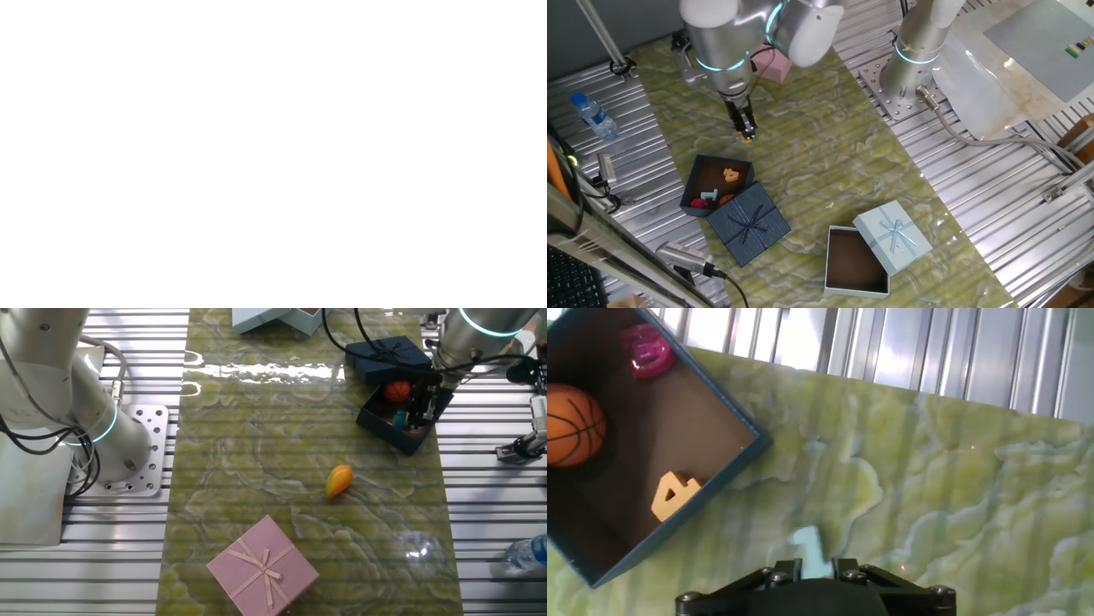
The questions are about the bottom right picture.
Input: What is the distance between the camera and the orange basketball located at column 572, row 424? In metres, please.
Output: 0.266 metres
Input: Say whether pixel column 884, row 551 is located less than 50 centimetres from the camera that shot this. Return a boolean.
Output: True
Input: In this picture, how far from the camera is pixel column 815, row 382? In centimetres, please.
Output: 32.1 centimetres
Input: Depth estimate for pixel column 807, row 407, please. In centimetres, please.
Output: 32.0 centimetres
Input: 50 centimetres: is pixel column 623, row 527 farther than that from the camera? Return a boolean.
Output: False
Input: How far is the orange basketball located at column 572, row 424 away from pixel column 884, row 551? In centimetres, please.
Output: 25.0 centimetres
